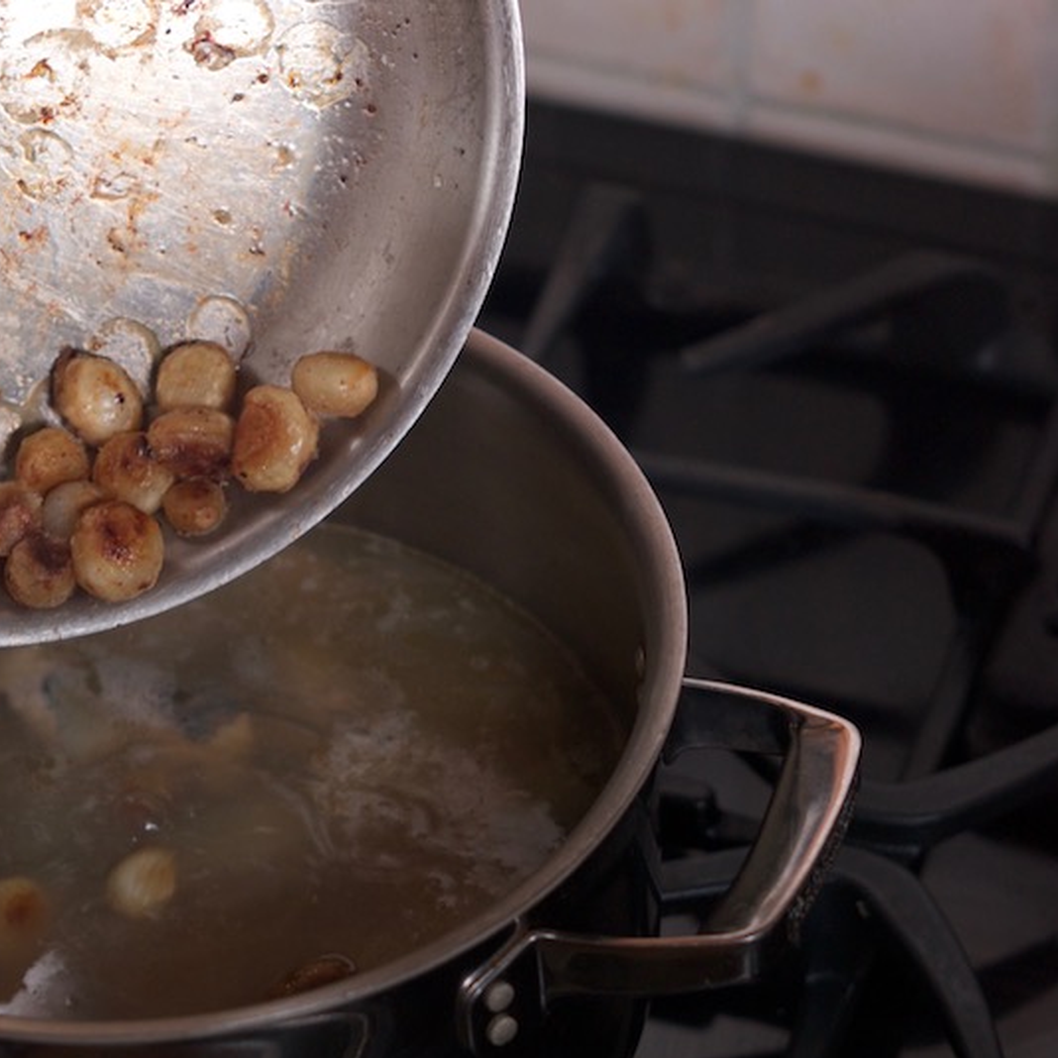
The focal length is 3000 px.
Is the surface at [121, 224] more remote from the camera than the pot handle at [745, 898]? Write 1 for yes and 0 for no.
1
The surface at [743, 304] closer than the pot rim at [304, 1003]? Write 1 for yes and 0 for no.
0
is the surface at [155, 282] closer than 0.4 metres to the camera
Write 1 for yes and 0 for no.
0
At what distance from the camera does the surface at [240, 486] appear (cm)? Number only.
83.5
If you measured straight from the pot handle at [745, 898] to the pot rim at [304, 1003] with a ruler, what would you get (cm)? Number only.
11.7
